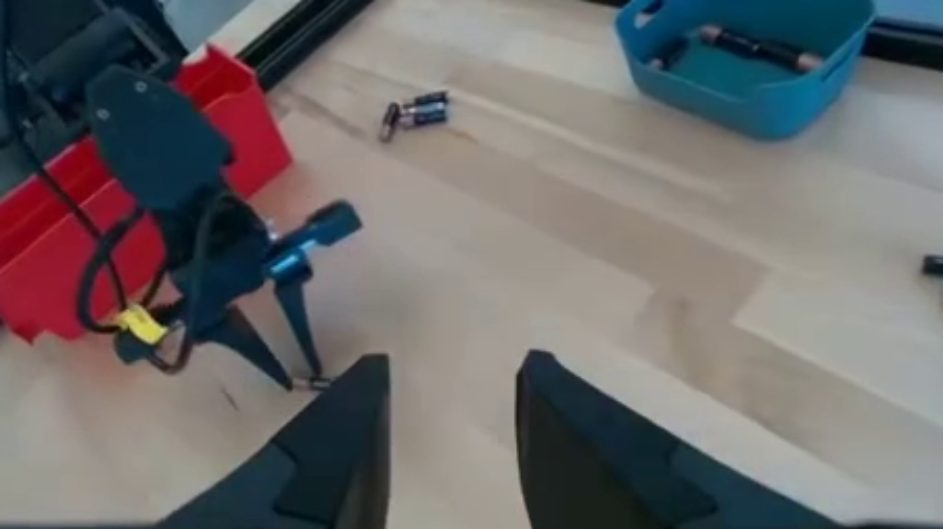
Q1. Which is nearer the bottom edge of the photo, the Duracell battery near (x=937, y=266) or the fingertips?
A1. the fingertips

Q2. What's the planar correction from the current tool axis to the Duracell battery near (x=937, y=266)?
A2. right 287 mm, down 76 mm

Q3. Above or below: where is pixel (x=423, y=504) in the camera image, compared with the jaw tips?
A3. below

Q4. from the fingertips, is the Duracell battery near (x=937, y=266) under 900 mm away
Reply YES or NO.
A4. YES

